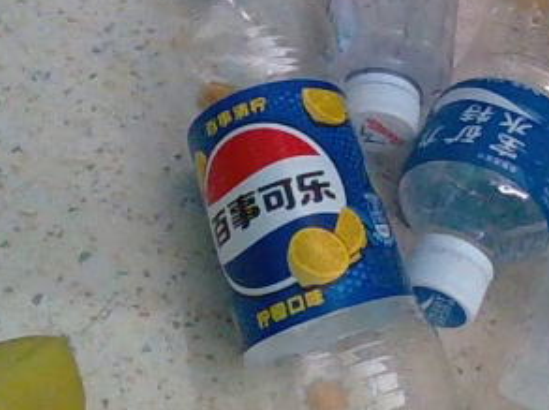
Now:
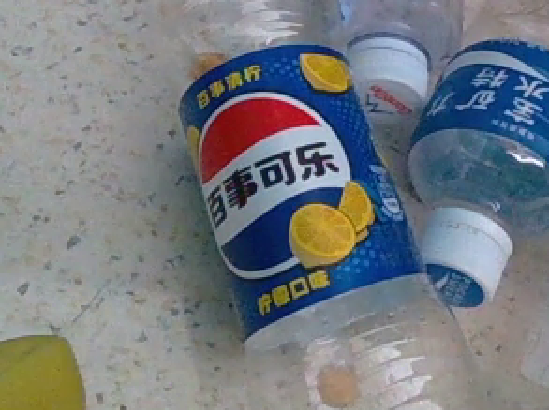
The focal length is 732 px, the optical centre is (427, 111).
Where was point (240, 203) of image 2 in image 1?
[243, 225]
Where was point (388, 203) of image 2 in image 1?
[380, 228]
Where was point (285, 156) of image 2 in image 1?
[286, 182]
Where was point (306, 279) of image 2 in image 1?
[302, 297]
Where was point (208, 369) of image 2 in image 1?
[207, 380]
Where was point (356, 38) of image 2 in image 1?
[354, 72]
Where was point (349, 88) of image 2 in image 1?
[346, 121]
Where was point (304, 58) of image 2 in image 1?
[306, 92]
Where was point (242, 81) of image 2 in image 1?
[248, 112]
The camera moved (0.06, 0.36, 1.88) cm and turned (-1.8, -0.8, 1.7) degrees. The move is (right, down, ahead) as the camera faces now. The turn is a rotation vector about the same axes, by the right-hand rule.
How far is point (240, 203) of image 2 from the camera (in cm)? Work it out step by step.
Match in image 1: (243, 225)
Lens distortion: small
With the camera's turn undone = (243, 225) rotated by (1.8, 0.8, -1.7) degrees = (258, 206)
Parallax in x = 258 - 240 = 18 px
Pixels from centre = 258 - 427 = -169 px
Depth = (focal length * move right - pixels from centre * move ahead) / parallax = (732 * 0.06 - (-169) * 1.88) / 18 = (43.92 - (-317.72)) / 18 = 361.64 / 18 = 20.1 cm
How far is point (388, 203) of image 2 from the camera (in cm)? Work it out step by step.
Match in image 1: (380, 228)
Lens distortion: small
With the camera's turn undone = (380, 228) rotated by (1.8, 0.8, -1.7) degrees = (394, 206)
Parallax in x = 394 - 388 = 6 px, too small to triangulate
Estimated depth ≈ 21.3 cm
